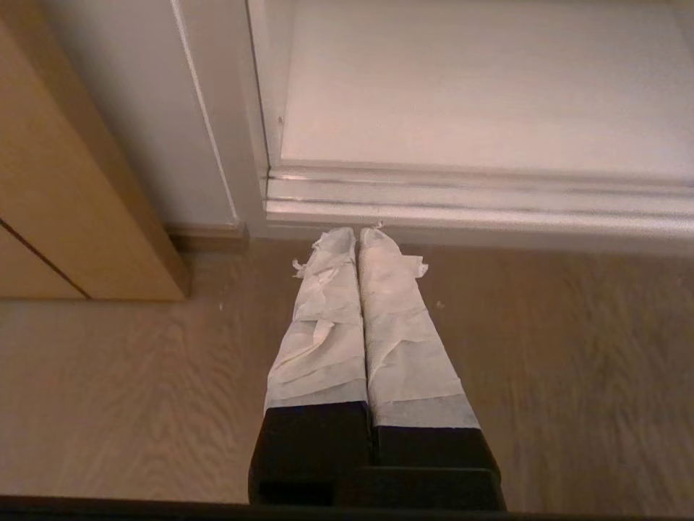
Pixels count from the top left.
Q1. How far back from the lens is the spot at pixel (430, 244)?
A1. 81.2 cm.

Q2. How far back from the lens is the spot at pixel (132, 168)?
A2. 58.6 cm.

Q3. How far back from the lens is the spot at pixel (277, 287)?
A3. 75.7 cm.

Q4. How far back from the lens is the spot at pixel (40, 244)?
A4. 54.2 cm.

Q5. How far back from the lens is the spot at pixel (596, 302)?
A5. 78.9 cm.

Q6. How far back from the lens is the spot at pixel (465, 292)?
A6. 77.9 cm.

